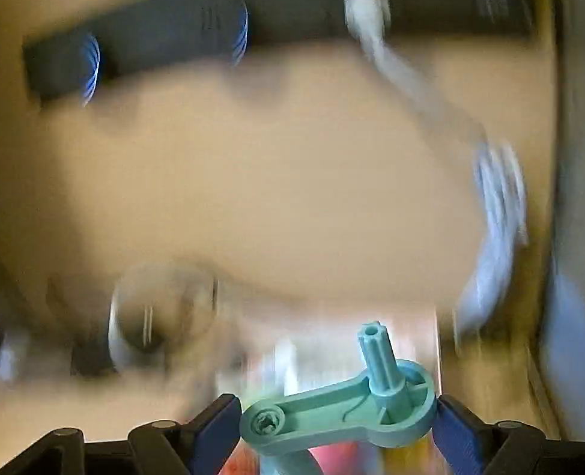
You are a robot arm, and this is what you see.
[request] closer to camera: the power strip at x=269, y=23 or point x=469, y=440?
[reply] Point x=469, y=440 is in front.
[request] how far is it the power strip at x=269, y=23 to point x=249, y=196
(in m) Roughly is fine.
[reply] roughly 0.16 metres
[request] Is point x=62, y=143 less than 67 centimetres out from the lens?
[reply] yes
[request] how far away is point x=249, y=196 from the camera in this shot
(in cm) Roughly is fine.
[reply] Its depth is about 44 centimetres.
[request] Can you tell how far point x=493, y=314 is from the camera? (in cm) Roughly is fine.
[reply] The depth is 42 centimetres.
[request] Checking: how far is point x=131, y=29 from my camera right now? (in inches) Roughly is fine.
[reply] 15 inches, roughly.
